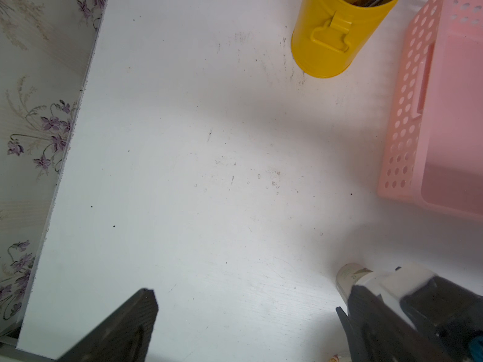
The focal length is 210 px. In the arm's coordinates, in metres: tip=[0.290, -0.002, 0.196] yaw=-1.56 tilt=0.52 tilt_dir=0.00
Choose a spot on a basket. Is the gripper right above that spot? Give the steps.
Basket: at (467, 155)
Spot straight below the gripper: (252, 228)
Error right in the image ~ 0.293 m
Error up in the image ~ 0.091 m
Image right, in the arm's axes = (cos(yaw), sin(yaw)) = (cos(-1.56), sin(-1.56)) = (0.011, -1.000)
Image up, in the arm's axes = (-sin(yaw), cos(yaw)) = (1.000, 0.011)
Move = error right * image right + error up * image up = 0.293 * (0.011, -1.000) + 0.091 * (1.000, 0.011) = (0.094, -0.292) m
Goal = tip + move = (0.290, -0.002) + (0.094, -0.292) = (0.384, -0.294) m
Distance to move = sqrt(0.094**2 + (-0.292)**2) = 0.307 m
Lined up (within 0.02 m)? 0.307 >= 0.02, so no
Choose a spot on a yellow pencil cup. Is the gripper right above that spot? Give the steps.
Yellow pencil cup: at (334, 26)
Spot straight below the gripper: (252, 228)
Error right in the image ~ 0.077 m
Error up in the image ~ 0.190 m
Image right, in the arm's axes = (cos(yaw), sin(yaw)) = (cos(-1.56), sin(-1.56)) = (0.011, -1.000)
Image up, in the arm's axes = (-sin(yaw), cos(yaw)) = (1.000, 0.011)
Move = error right * image right + error up * image up = 0.077 * (0.011, -1.000) + 0.190 * (1.000, 0.011) = (0.191, -0.075) m
Goal = tip + move = (0.290, -0.002) + (0.191, -0.075) = (0.481, -0.077) m
Distance to move = sqrt(0.191**2 + (-0.075)**2) = 0.205 m
Lined up (within 0.02 m)? 0.205 >= 0.02, so no
